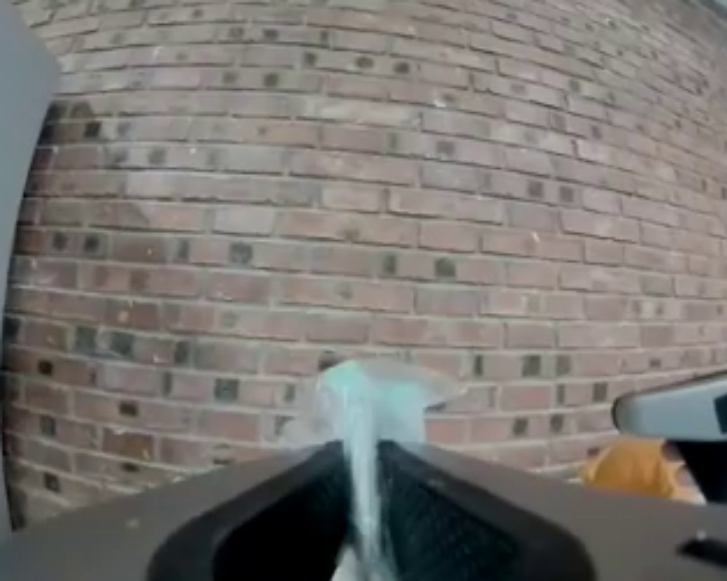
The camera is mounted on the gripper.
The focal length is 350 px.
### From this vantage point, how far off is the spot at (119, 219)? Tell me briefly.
Maybe 547mm.

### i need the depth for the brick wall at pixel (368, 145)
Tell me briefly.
The brick wall at pixel (368, 145) sits about 618mm away.

